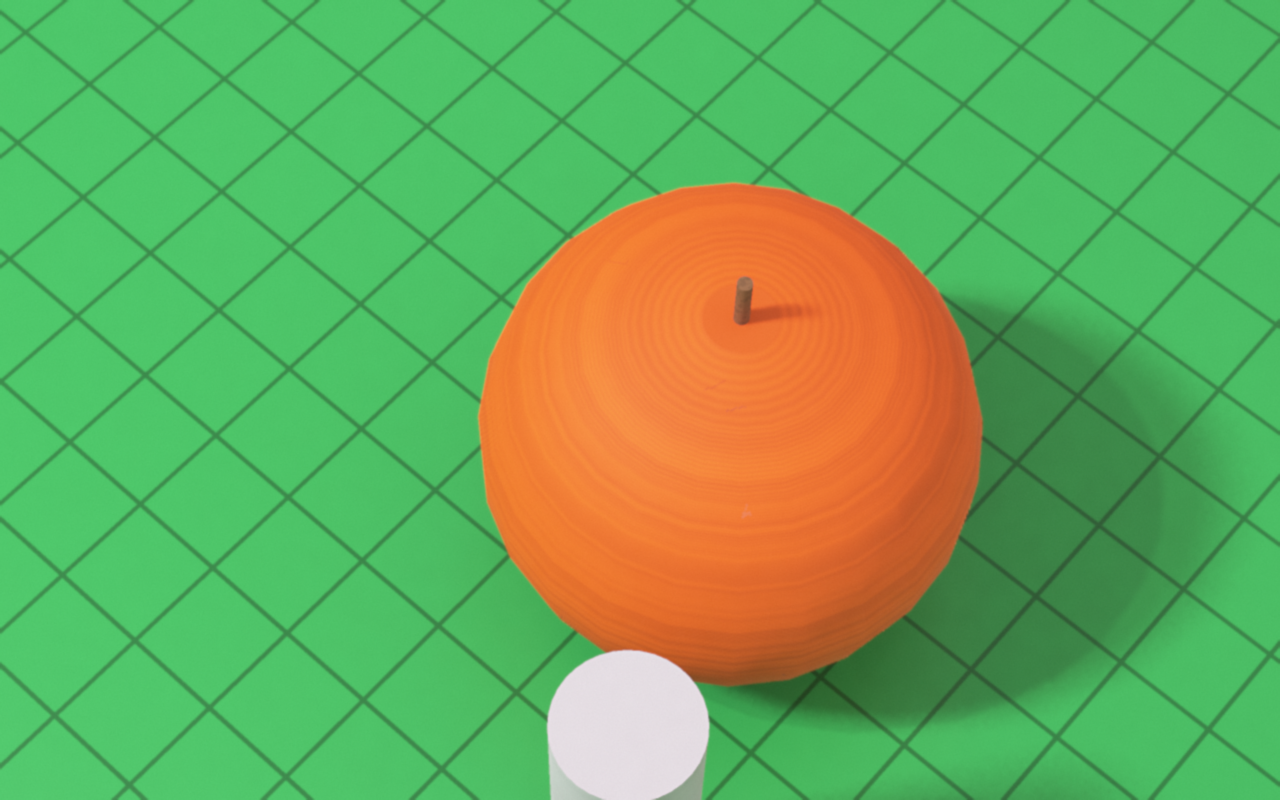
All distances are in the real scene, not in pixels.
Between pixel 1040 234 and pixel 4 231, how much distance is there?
19.5cm

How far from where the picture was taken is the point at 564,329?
377 mm

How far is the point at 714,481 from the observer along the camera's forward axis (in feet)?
1.193

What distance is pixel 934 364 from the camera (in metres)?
0.379

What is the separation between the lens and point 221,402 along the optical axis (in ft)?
1.465

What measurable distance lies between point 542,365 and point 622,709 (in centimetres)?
6.5

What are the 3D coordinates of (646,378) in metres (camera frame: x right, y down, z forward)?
(0.001, -0.003, 0.367)

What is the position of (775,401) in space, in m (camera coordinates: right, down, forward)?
(0.020, 0.000, 0.365)

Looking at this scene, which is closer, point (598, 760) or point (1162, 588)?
point (598, 760)

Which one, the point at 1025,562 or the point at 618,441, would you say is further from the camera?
the point at 1025,562

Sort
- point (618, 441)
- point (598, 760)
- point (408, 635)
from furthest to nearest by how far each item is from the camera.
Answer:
point (408, 635)
point (618, 441)
point (598, 760)

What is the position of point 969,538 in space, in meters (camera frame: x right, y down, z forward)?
(0.058, 0.024, 0.436)

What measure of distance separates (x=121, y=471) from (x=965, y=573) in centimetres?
15.1

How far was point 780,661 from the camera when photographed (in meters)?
0.384

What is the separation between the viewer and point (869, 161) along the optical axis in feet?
1.552

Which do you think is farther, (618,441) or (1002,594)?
(1002,594)

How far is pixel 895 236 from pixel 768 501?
11.5 cm

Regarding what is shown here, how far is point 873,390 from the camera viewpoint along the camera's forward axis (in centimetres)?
37.0

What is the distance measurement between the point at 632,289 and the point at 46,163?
150 millimetres

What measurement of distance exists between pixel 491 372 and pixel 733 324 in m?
0.046

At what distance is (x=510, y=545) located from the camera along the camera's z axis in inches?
15.45

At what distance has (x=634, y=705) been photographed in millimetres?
336

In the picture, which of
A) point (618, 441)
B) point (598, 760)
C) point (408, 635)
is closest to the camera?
point (598, 760)
